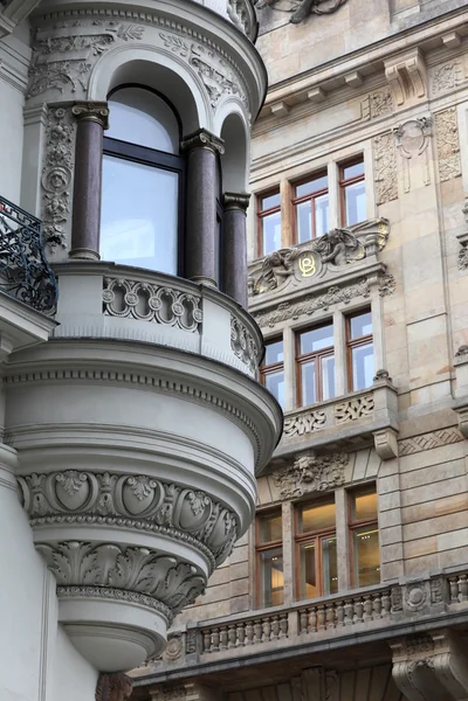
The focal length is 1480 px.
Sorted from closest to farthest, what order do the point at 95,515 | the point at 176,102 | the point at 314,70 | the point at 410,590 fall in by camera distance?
the point at 95,515 → the point at 176,102 → the point at 410,590 → the point at 314,70

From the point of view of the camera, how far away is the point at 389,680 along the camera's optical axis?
2809cm

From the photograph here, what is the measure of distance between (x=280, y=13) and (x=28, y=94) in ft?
71.7

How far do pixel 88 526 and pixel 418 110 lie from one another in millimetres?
21084

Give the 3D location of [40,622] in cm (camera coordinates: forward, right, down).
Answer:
(1280, -167, 235)

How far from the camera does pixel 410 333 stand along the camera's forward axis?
99.8 feet

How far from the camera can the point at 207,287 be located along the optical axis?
46.9 feet

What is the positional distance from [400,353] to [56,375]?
17.9 m

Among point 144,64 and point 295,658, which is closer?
point 144,64

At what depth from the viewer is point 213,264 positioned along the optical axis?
48.9 feet

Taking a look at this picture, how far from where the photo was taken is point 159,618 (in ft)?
45.1

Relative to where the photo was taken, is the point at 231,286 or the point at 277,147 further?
the point at 277,147

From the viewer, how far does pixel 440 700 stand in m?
27.1

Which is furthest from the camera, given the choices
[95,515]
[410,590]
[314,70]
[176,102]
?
[314,70]

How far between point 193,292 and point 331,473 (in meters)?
16.4

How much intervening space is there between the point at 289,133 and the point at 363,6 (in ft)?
11.1

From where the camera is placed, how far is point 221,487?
45.3 ft

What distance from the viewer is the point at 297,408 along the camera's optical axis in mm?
31047

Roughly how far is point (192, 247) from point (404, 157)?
1804cm

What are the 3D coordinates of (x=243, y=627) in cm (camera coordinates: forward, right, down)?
(2964, 20, 556)

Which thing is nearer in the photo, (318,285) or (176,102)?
(176,102)

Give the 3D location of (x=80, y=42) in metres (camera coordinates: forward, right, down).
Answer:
(14.83, -1.54, -3.09)

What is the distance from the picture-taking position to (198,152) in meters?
15.2
